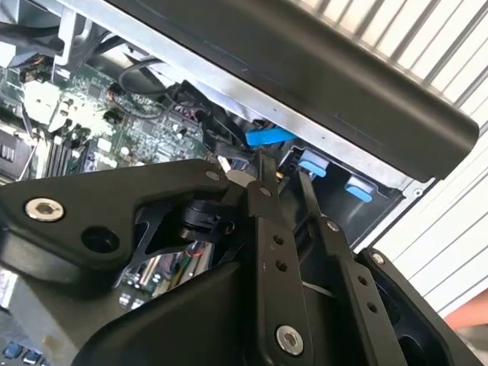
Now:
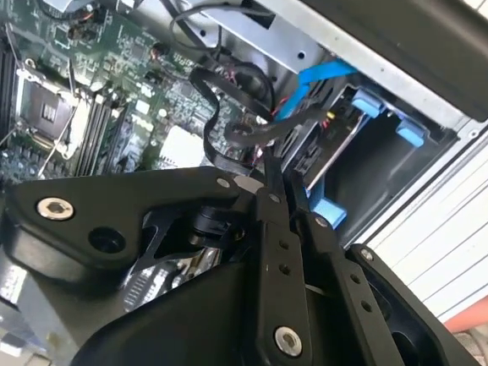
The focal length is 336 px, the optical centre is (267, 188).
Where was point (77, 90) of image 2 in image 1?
[35, 129]
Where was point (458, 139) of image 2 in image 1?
[404, 197]
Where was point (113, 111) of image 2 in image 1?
[74, 152]
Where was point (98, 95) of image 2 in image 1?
[56, 137]
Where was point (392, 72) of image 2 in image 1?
[333, 139]
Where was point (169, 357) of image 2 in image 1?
on the gripper
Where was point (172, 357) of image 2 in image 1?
on the gripper
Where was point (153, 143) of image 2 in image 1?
hidden
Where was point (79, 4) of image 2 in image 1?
[22, 58]
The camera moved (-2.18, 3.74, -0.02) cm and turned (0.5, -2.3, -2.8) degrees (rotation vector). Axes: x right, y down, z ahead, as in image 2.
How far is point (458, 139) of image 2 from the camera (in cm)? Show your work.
In image 1: (404, 197)
Lens distortion: small
With the camera's turn undone = (404, 197) rotated by (-0.5, 2.3, 2.8) degrees = (419, 207)
Disparity in y = 207 − 139 = 68 px
Pixels from centre = 207 − 188 = 19 px
Depth = (focal length × move down − pixels from centre × move ahead) ÷ disparity = (336 × 3.74 − 19 × (-0.02)) ÷ 68 = (1256.64 − (-0.38)) ÷ 68 = 1257.02 ÷ 68 = 18.5 cm
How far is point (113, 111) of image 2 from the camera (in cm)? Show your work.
In image 1: (74, 152)
Lens distortion: small
With the camera's turn undone = (74, 152) rotated by (-0.5, 2.3, 2.8) degrees = (94, 147)
Disparity in y = 147 − 111 = 36 px
Pixels from centre = 147 − 188 = -41 px
Depth = (focal length × move down − pixels from centre × move ahead) ÷ disparity = (336 × 3.74 − (-41) × (-0.02)) ÷ 36 = (1256.64 − 0.82) ÷ 36 = 1255.82 ÷ 36 = 34.9 cm
